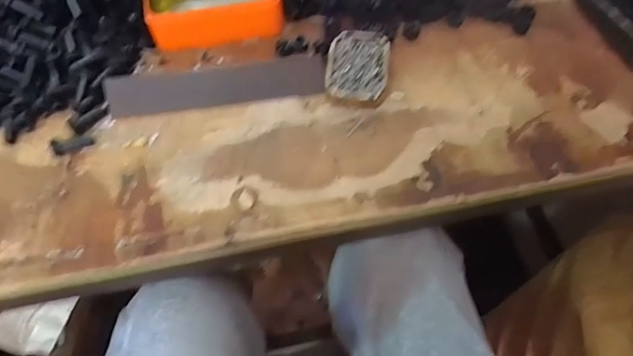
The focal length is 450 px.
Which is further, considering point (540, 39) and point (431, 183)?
point (540, 39)

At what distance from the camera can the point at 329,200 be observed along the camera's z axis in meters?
0.41

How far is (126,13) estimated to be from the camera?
0.49 meters

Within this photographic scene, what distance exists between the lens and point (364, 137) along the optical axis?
1.448ft

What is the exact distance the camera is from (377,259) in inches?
16.98

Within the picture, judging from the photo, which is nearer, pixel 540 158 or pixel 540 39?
pixel 540 158

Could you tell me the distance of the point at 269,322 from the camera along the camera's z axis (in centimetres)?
104.9

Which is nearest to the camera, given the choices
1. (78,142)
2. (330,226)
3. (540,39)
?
(330,226)

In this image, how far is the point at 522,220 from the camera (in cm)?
101.2

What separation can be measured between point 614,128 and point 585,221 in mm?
503

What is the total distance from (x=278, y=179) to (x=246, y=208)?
0.135ft

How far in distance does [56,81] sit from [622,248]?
66.4cm

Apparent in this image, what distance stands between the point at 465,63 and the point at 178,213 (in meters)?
0.34

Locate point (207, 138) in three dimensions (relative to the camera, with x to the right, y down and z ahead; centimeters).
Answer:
(-10.7, -3.9, 43.8)

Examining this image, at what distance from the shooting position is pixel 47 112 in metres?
0.45

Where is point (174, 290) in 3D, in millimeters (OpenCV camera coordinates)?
(-131, 104, 414)

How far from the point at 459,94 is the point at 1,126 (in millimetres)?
460

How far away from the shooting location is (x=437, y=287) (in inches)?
16.43

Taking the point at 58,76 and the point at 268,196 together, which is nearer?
the point at 268,196

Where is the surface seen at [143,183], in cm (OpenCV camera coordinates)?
(-16.0, 0.5, 41.5)

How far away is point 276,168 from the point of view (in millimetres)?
424

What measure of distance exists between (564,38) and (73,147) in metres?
0.53

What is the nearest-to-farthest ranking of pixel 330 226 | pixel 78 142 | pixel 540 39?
pixel 330 226 < pixel 78 142 < pixel 540 39
